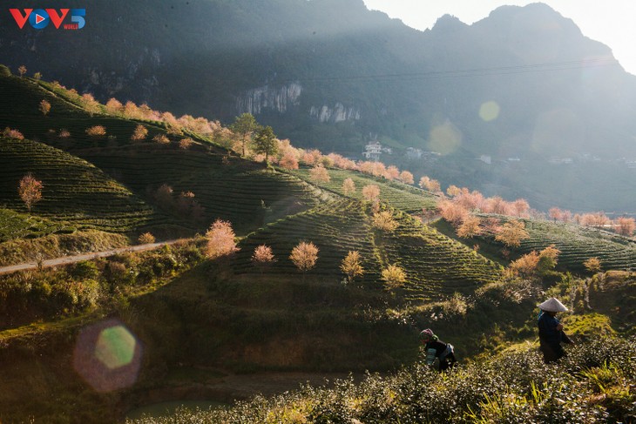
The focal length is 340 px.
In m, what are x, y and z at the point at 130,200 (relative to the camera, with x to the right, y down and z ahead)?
(-34.98, -2.11, 63.94)

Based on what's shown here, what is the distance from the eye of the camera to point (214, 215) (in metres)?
67.4

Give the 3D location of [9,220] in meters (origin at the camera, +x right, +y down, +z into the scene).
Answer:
(-41.85, 1.18, 46.50)

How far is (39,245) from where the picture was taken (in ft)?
142

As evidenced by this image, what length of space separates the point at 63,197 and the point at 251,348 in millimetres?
44763

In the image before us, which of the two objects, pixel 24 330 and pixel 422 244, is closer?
pixel 24 330

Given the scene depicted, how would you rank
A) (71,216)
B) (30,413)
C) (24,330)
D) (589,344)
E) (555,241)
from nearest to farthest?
(589,344) < (30,413) < (24,330) < (71,216) < (555,241)

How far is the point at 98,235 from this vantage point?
50.3 meters

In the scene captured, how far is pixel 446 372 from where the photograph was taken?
44.8 feet

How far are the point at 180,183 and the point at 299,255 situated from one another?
41588 mm

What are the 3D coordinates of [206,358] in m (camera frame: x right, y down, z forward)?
(-12.12, 15.97, 37.44)

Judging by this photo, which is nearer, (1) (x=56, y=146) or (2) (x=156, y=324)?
(2) (x=156, y=324)

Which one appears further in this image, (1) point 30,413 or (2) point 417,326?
(2) point 417,326

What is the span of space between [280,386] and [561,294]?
1648 inches

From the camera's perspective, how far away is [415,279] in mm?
48312

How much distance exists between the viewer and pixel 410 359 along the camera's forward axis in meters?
36.7

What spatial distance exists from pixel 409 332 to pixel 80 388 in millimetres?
32967

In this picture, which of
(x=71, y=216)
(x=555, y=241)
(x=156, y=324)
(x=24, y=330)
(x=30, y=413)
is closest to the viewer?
(x=30, y=413)

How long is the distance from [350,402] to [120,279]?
38.9 metres

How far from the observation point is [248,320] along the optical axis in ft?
129

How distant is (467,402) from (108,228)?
57766 mm

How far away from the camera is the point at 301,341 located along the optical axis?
38562mm

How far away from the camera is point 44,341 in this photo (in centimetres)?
3148
